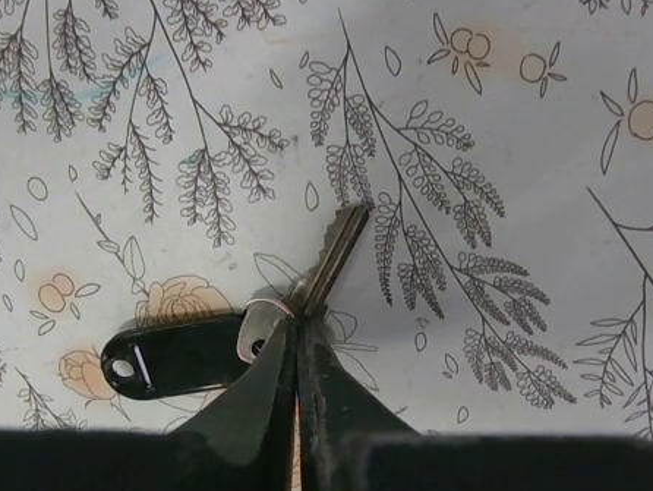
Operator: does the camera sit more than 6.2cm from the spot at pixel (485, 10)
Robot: yep
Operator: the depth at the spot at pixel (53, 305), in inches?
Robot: 6.4in
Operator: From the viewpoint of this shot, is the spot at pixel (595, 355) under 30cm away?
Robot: yep
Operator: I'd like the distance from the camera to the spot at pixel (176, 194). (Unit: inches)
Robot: 5.8in
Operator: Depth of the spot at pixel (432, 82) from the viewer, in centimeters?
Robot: 13.2cm
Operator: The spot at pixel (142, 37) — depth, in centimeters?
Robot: 13.6cm
